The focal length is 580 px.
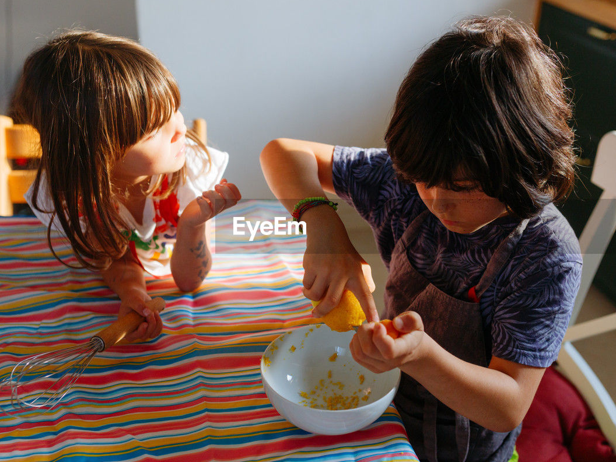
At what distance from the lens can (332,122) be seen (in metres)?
2.20

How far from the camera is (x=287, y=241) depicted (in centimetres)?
109

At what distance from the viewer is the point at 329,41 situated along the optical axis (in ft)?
6.72

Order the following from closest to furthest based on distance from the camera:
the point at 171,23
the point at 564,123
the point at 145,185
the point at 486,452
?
the point at 564,123, the point at 486,452, the point at 145,185, the point at 171,23

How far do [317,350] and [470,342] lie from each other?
0.22 meters

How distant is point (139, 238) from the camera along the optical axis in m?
1.12

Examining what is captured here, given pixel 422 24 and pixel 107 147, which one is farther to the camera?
pixel 422 24

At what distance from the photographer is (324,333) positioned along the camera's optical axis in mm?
809

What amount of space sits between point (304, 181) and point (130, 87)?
302mm

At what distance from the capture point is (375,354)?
1.94 ft

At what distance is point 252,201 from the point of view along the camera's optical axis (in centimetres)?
119

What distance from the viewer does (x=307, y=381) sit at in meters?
0.79

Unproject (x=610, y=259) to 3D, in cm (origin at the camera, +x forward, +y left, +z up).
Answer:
(194, -103, -10)

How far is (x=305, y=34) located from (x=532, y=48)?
1453 millimetres

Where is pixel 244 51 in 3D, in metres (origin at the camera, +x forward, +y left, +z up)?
(2.01, 0.22, 0.62)

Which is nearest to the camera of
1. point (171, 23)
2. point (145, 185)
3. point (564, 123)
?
point (564, 123)

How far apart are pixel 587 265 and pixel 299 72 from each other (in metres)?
1.31

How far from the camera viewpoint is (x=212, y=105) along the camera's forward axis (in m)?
2.08

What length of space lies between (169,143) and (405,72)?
1381mm

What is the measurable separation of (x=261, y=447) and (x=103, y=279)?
0.45m

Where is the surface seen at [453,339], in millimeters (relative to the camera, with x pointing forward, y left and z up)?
(838, -212, -158)

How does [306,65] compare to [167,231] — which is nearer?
[167,231]

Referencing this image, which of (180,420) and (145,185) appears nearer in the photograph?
(180,420)
